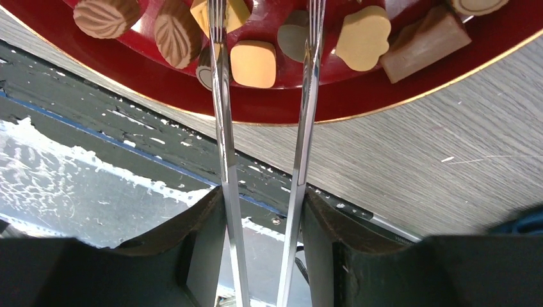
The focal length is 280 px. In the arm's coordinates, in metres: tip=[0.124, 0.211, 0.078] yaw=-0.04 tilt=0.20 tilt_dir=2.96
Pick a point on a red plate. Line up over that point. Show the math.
Red plate: pixel (356, 93)
Spot straight below the gripper: (283, 108)
Offset right in the image ≈ 0.044 m
Offset up in the image ≈ 0.030 m
Image right, in the arm's axes = (cos(yaw), sin(yaw)) = (cos(-0.04), sin(-0.04)) = (0.999, -0.040)
Image up, in the arm's axes = (-sin(yaw), cos(yaw)) = (0.040, 0.999)
Move = offset right * image right + offset up * image up = 0.044 * (0.999, -0.040) + 0.030 * (0.040, 0.999) = (0.045, 0.028) m
Target = tip + move = (0.124, 0.211) + (0.045, 0.028) = (0.169, 0.239) m
Distance to move = sqrt(0.045^2 + 0.028^2) = 0.053 m
Lined up already (within 0.02 m)? 0.053 >= 0.02, so no
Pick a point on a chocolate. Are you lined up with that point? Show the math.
Chocolate: pixel (430, 38)
Spot straight below the gripper: (283, 108)
Offset right in the image ≈ 0.066 m
Offset up in the image ≈ 0.069 m
Image right, in the arm's axes = (cos(yaw), sin(yaw)) = (cos(-0.04), sin(-0.04)) = (0.999, -0.040)
Image up, in the arm's axes = (-sin(yaw), cos(yaw)) = (0.040, 0.999)
Move = offset right * image right + offset up * image up = 0.066 * (0.999, -0.040) + 0.069 * (0.040, 0.999) = (0.069, 0.066) m
Target = tip + move = (0.124, 0.211) + (0.069, 0.066) = (0.193, 0.277) m
Distance to move = sqrt(0.069^2 + 0.066^2) = 0.095 m
Lined up (within 0.02 m)? 0.095 >= 0.02, so no
